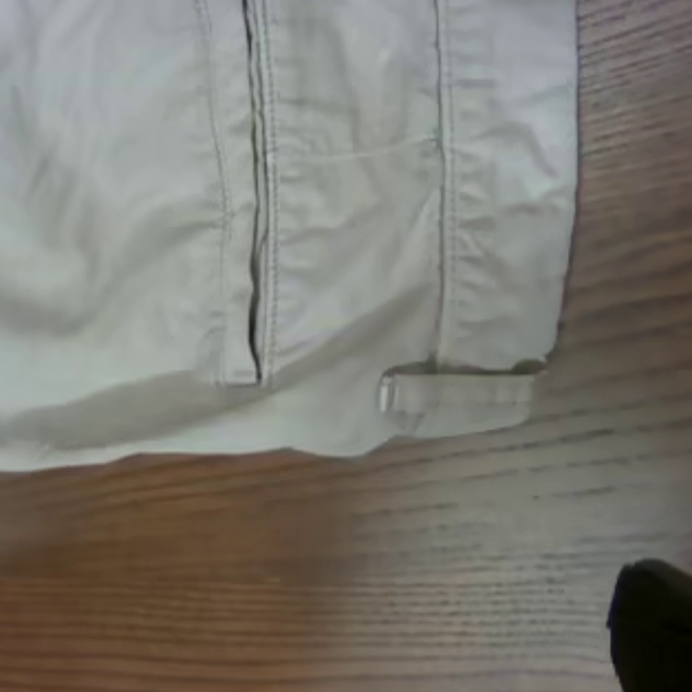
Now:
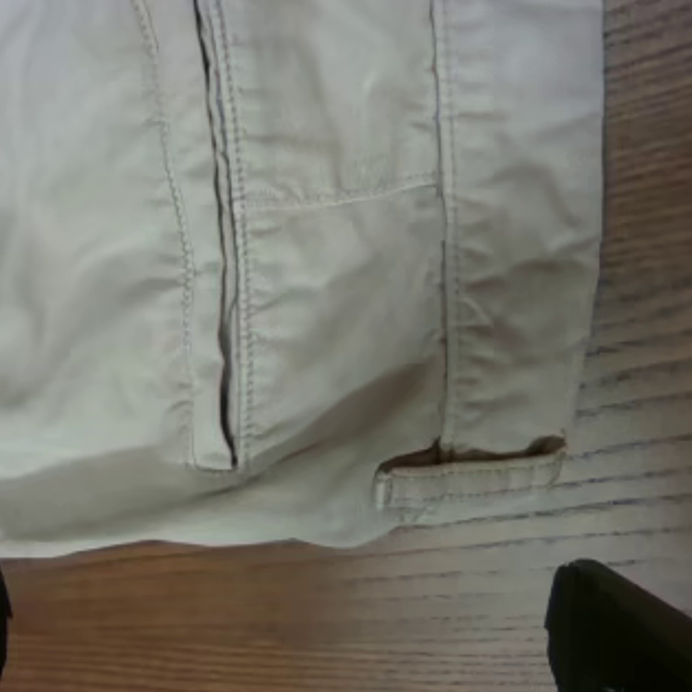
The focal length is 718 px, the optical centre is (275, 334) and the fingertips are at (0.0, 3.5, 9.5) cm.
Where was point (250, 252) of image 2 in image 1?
[279, 195]
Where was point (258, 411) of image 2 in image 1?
[281, 330]
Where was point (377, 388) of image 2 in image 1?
[384, 310]
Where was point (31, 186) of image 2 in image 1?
[95, 148]
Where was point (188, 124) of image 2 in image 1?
[232, 89]
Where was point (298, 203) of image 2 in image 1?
[322, 156]
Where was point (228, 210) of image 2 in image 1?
[262, 160]
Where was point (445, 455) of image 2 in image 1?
[440, 367]
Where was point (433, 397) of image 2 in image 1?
[430, 315]
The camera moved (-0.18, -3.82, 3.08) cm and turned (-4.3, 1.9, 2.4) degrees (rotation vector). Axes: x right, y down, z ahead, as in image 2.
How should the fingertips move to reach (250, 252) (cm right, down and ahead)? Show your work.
In image 1: (279, 195)
Lens distortion: small
Without the rotation = (279, 195) rotated by (4.3, -1.9, -2.4) degrees = (248, 139)
Parallax in y = 139 - 252 = -113 px
Pixels from centre = 139 - 334 = -195 px
Depth = (focal length * move down - pixels from centre * move ahead) / parallax = (718 * (-3.82) - (-195) * 3.08) / (-113) = (-2742.76 - (-600.6)) / (-113) = -2142.16 / (-113) = 19.0 cm
Right of the camera = (x - centre x) * depth / focal length = (250 - 275) * 19.0 / 718 = -0.7 cm
Down from the camera = (y - centre y) * depth / focal length = (252 - 334) * 19.0 / 718 = -2.2 cm
Offset = (right, down, depth) - fingertips = (-0.7, -2.2, 19.0) - (0.0, 3.5, 9.5) = (-0.7, -5.7, 9.5) cm
Is that point where the fingertips would close? no
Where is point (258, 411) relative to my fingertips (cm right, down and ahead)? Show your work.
In image 1: (281, 330)
Lens distortion: small
Without the rotation = (281, 330) rotated by (4.3, -1.9, -2.4) degrees = (256, 276)
Parallax in y = 276 - 411 = -135 px
Pixels from centre = 276 - 334 = -58 px
Depth = (focal length * move down - pixels from centre * move ahead) / parallax = (718 * (-3.82) - (-58) * 3.08) / (-135) = (-2742.76 - (-178.64)) / (-135) = -2564.12 / (-135) = 19.0 cm
Right of the camera = (x - centre x) * depth / focal length = (258 - 275) * 19.0 / 718 = -0.4 cm
Down from the camera = (y - centre y) * depth / focal length = (411 - 334) * 19.0 / 718 = 2.0 cm
Offset = (right, down, depth) - fingertips = (-0.4, 2.0, 19.0) - (0.0, 3.5, 9.5) = (-0.4, -1.5, 9.5) cm
Is that point where the fingertips would close? no
